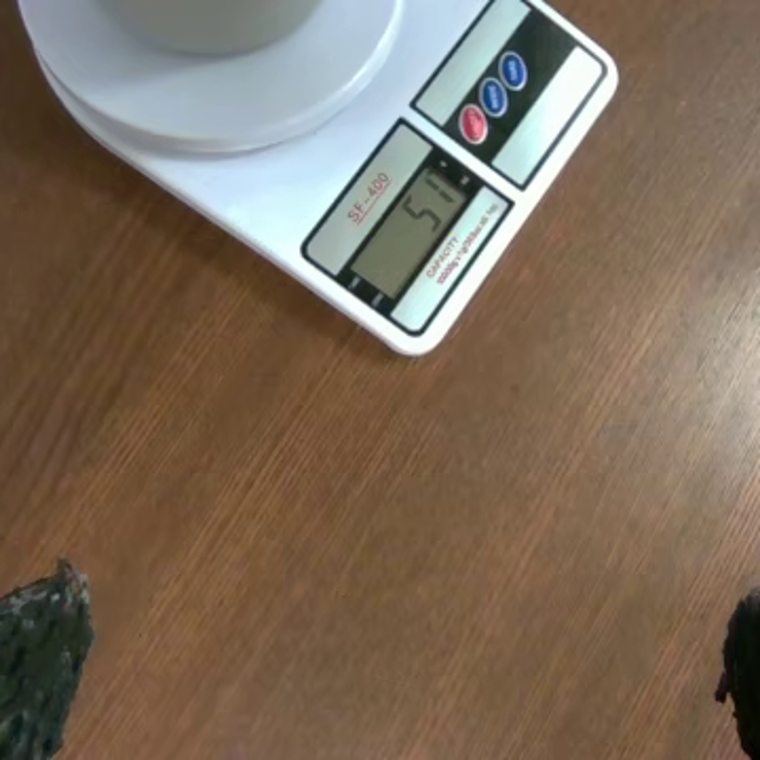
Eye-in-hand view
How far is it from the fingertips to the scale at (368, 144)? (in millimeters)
That's about 210 mm.
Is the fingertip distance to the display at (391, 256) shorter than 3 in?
Nope.
